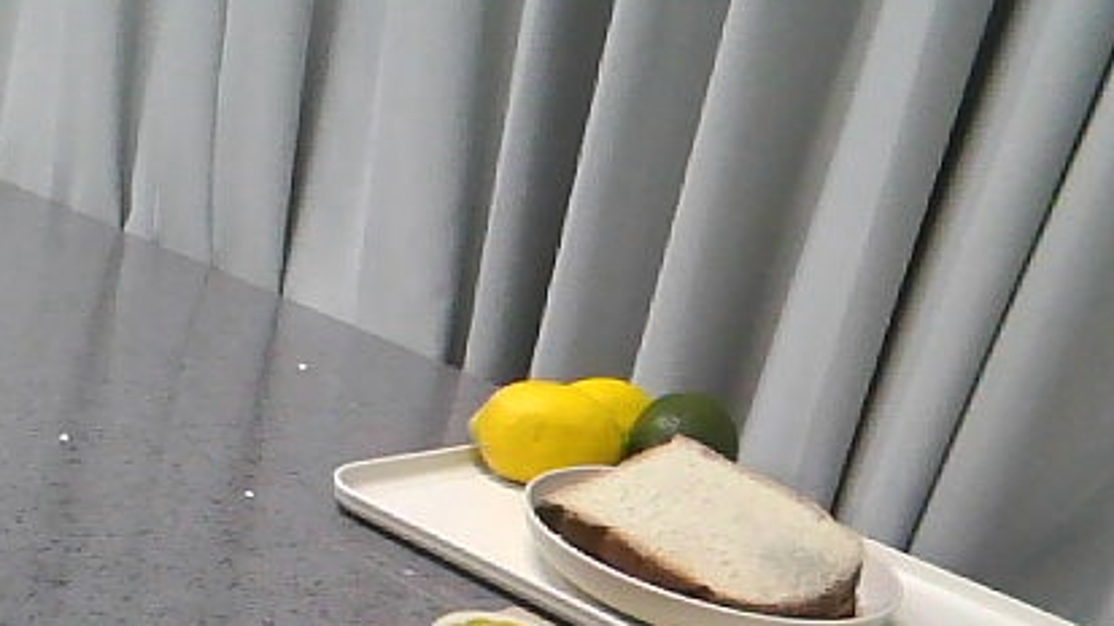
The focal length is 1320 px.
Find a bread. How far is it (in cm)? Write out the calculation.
Location: (697, 524)
Edges: (596, 475), (852, 603)
Size in the image = √((852 - 596)² + (603 - 475)²) = 286 px
Real size ≈ 14.1 cm
Depth = focal length × real size / size in the image = 1320 × 14.1 / 286 = 65.1 cm
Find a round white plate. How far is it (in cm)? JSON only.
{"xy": [683, 616], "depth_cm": 58.9}
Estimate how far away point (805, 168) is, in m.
0.904
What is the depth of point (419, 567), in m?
0.635
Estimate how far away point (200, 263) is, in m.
1.216
